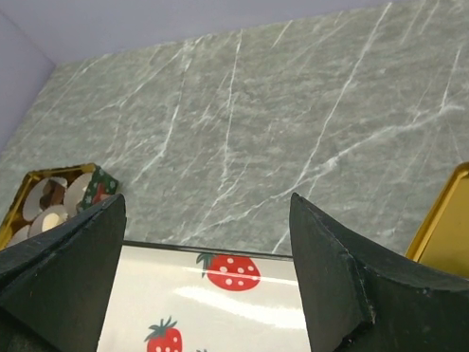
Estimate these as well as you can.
Taking min over x of the image's centre point and the gold tin at (464, 238), which would be picked, the centre or the object?
The centre.
If the camera had to face the gold tin at (464, 238) squarely, which way would it rotate, right or left?
Right.
